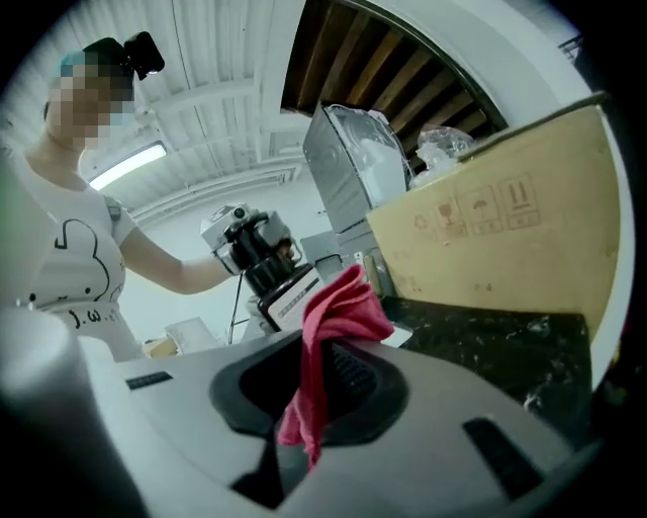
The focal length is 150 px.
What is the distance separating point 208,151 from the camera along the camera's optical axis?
1.589m

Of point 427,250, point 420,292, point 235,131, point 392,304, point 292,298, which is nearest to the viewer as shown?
point 292,298

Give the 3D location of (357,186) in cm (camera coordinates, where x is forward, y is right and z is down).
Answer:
(79.1, 23.2, -39.5)

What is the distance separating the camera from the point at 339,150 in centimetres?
79.5

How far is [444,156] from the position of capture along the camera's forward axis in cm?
26.7

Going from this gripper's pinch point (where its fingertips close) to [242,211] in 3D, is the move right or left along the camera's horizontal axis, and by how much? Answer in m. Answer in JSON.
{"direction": "left", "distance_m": 0.109}

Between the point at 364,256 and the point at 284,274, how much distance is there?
34.9cm

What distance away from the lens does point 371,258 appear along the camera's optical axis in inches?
18.17

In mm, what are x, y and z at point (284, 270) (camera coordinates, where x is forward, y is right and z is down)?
(159, -33, 14)

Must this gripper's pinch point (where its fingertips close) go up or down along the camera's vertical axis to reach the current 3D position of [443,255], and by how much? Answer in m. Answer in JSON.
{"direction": "up", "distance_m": 0.057}

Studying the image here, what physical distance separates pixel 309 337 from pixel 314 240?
2420 millimetres

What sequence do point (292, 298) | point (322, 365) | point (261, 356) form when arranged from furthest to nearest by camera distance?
point (292, 298) > point (322, 365) > point (261, 356)

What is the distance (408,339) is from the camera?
0.242 meters

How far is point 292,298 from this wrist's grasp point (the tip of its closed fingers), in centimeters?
4.4

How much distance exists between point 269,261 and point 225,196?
2.760 m

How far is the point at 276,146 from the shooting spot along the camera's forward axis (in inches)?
72.89

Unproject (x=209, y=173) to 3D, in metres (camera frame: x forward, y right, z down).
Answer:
(2.003, -1.717, -1.363)

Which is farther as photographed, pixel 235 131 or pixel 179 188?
pixel 179 188

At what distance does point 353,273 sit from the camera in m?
0.109

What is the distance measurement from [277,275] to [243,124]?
2.276m

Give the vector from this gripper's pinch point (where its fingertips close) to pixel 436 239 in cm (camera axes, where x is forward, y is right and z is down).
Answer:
(14.6, 24.2, -8.9)

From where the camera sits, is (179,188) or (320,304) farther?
(179,188)

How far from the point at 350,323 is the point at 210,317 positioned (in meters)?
2.689

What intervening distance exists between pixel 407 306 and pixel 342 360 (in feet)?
1.202

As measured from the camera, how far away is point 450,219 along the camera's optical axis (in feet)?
0.689

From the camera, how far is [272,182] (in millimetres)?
2481

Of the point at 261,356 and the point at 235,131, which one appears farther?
the point at 235,131
